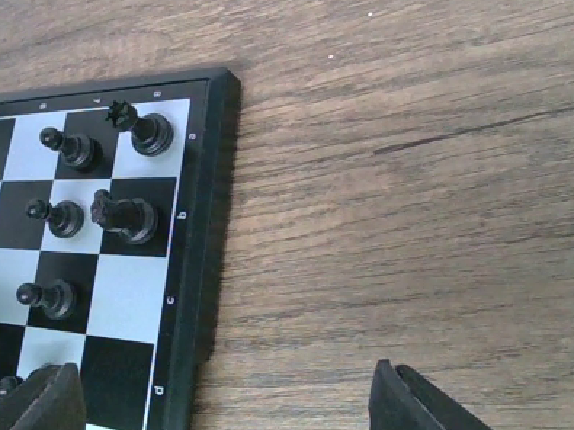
* **distance from camera to point (x=288, y=167):** 22.1 cm
* **distance camera to the counter located at (x=409, y=66):** 21.4 cm
* **the counter located at (x=409, y=66) / point (x=38, y=212) distance:** 15.0 cm
* **range to point (x=70, y=266):** 22.4 cm
* **Euclidean distance point (x=147, y=363) to point (x=74, y=144):** 9.5 cm
